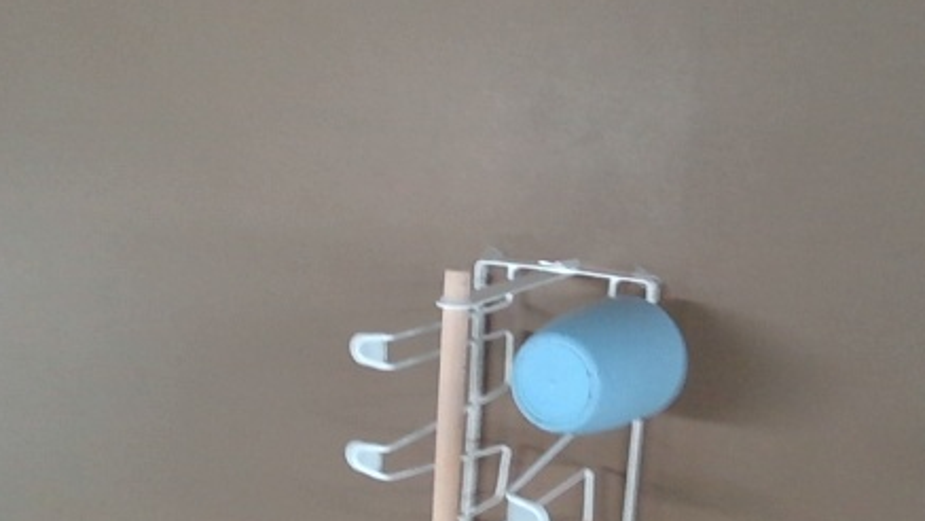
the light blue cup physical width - 69 millimeters
